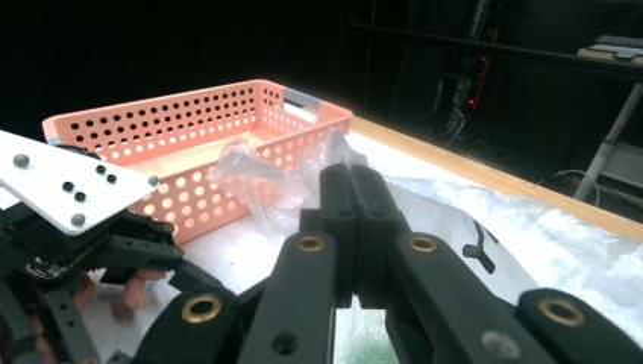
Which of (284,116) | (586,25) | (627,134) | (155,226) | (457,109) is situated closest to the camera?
(155,226)

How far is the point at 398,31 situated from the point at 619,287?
1.177 meters

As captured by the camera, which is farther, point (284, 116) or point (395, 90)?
point (395, 90)

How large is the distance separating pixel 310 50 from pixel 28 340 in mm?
1524

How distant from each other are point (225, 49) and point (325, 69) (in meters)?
0.454

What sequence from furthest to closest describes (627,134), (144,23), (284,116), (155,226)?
(627,134), (144,23), (284,116), (155,226)

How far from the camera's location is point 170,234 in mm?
249

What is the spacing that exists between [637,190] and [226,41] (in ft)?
5.751

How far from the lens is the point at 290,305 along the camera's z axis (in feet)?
0.178

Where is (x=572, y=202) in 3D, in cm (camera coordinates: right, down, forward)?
(32.3, 2.7, 42.1)

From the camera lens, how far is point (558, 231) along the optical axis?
297 millimetres

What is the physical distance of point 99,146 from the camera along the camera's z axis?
411 mm

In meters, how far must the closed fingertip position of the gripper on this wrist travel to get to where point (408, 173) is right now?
0.352

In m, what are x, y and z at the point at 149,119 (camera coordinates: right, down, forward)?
(-0.231, -0.084, 0.441)

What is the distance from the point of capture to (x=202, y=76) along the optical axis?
4.261ft

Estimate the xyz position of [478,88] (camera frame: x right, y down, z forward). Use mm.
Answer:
(931, -550, 1939)

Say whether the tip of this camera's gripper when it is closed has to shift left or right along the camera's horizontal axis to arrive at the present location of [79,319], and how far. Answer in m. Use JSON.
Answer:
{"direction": "left", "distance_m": 0.138}

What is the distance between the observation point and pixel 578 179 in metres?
1.484

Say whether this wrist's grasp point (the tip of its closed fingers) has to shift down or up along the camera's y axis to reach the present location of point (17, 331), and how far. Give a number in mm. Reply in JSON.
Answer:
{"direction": "down", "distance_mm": 64}

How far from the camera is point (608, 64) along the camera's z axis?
2.636ft

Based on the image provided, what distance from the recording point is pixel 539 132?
5.378ft

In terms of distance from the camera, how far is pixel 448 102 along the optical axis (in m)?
1.912

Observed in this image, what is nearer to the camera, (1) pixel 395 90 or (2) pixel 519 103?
(1) pixel 395 90

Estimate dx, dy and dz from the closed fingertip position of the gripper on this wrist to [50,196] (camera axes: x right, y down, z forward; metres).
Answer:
(-0.141, 0.001, 0.047)

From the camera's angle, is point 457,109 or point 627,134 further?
point 457,109

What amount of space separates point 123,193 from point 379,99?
1481 mm

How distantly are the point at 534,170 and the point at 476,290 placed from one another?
195.2 centimetres
